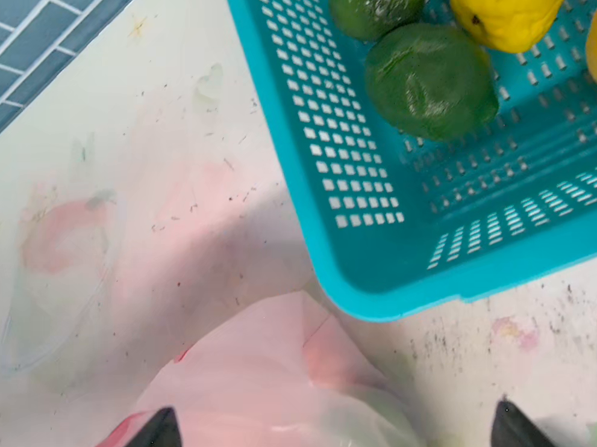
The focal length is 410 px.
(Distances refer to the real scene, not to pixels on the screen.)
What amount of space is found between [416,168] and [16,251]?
52.1cm

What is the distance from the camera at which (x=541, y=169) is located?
0.248m

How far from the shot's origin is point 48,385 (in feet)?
1.650

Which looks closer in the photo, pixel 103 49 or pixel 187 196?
pixel 187 196

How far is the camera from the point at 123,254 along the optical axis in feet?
1.473

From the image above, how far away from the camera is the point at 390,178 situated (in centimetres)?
28.7

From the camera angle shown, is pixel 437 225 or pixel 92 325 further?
pixel 92 325

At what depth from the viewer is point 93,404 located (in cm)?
46.2

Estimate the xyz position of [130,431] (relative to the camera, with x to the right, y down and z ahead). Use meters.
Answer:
(-0.087, 0.102, 0.230)

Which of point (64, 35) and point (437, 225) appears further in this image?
point (64, 35)

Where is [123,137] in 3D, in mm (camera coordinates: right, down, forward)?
(-191, -90, 460)

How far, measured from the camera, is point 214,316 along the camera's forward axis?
382mm

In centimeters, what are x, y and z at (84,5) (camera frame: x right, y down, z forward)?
(-25.3, -24.4, 48.7)

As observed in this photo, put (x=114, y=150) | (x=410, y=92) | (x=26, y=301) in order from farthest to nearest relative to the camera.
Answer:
1. (x=26, y=301)
2. (x=114, y=150)
3. (x=410, y=92)

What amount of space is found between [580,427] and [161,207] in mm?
379

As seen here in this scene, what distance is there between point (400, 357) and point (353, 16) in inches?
8.81

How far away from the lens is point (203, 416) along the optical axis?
24.0 centimetres

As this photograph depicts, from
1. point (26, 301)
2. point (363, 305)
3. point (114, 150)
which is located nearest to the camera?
point (363, 305)

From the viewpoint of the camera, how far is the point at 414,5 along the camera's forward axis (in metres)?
0.246

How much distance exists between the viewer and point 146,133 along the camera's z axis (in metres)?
0.441

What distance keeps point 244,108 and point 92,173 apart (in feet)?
0.722

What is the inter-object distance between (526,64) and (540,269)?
0.520ft

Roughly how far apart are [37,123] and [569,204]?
605 millimetres
